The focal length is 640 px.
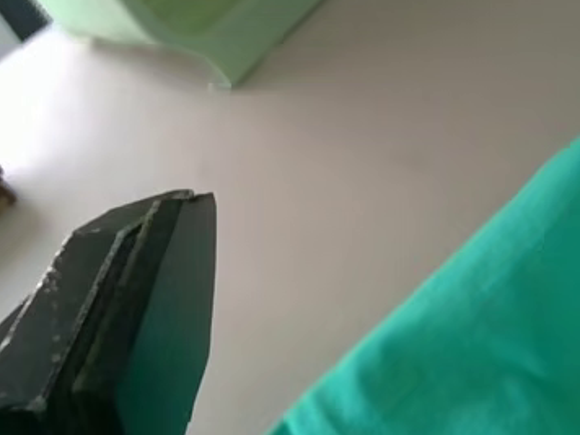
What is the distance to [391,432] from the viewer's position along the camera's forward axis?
16.2 cm

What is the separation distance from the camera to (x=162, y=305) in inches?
2.87

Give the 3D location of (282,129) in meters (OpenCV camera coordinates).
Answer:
(-0.003, -0.041, 0.294)

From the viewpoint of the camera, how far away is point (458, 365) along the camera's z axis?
0.166m

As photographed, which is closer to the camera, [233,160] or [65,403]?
[65,403]

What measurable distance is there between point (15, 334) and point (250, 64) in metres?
0.278

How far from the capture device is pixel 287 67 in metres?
0.328

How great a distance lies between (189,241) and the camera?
86 millimetres

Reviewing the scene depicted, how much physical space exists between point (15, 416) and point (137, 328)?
0.013 meters

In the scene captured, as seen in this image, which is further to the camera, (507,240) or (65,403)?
(507,240)

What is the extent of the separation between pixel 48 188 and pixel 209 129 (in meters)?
0.094

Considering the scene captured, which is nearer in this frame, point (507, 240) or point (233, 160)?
point (507, 240)

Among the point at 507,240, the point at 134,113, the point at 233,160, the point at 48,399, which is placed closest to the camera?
the point at 48,399

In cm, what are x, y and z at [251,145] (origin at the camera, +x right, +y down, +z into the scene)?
(-1.7, -3.3, 29.5)

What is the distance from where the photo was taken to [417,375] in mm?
168

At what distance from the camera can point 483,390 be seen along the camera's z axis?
16.1cm

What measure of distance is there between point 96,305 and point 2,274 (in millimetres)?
261

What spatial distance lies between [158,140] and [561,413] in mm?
240

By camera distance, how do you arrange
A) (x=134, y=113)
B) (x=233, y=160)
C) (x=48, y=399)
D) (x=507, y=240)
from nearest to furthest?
(x=48, y=399) → (x=507, y=240) → (x=233, y=160) → (x=134, y=113)

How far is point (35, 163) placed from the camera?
37.1 cm

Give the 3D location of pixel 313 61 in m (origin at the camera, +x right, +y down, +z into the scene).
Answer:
(0.012, -0.080, 0.323)

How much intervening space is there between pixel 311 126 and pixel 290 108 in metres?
0.023

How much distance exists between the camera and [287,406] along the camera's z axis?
184 millimetres
